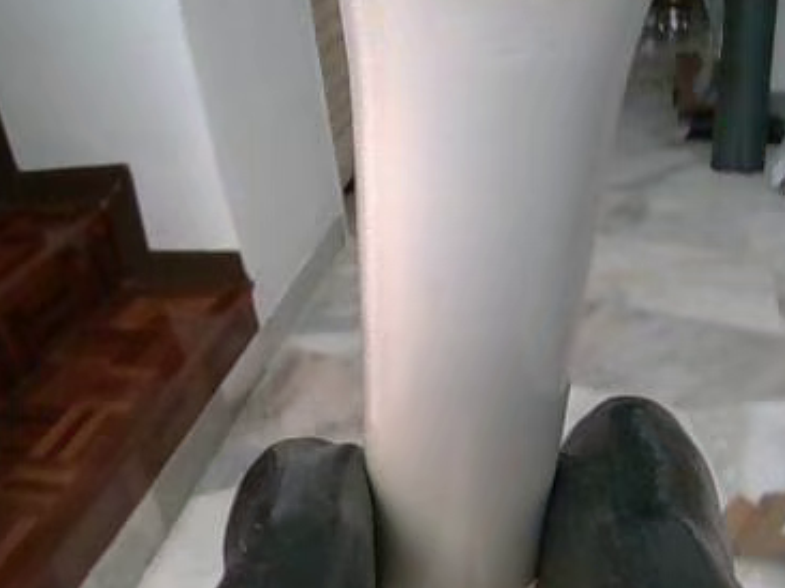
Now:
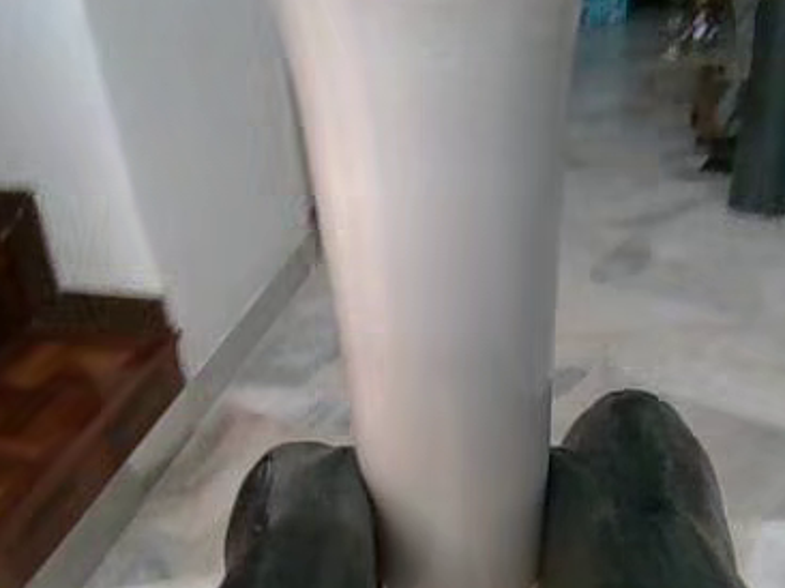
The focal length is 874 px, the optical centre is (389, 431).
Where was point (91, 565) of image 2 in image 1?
[199, 471]
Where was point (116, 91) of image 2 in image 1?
[202, 74]
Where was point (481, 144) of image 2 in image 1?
moved
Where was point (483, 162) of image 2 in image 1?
moved
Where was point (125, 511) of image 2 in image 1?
[221, 430]
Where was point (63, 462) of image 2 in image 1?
[176, 380]
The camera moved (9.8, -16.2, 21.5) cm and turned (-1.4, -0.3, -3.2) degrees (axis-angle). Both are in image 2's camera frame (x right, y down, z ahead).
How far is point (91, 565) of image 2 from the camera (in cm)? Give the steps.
Same point in image 1: (199, 471)
Lens distortion: small
With the camera's turn undone = (199, 471) rotated by (1.4, 0.3, 3.2) degrees = (203, 439)
Parallax in y = 439 - 565 = -126 px
Pixels from centre = 439 - 431 = 8 px
Depth = (focal length × move down - pixels from centre × move ahead) / parallax = (874 × (-16.2) - 8 × 21.5) / (-126) = (-14158.8 - 172) / (-126) = -14330.8 / (-126) = 113.7 cm
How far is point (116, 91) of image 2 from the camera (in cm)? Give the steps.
Same point in image 1: (202, 74)
Lens distortion: small
With the camera's turn undone = (202, 74) rotated by (1.4, 0.3, 3.2) degrees = (226, 39)
Parallax in x = 226 - 116 = 110 px
Pixels from centre = 226 - 389 = -163 px
Depth = (focal length × move right - pixels from centre × move ahead) / parallax = (874 × 9.8 - (-163) × 21.5) / 110 = (8565.2 - (-3504.5)) / 110 = 12069.7 / 110 = 109.7 cm
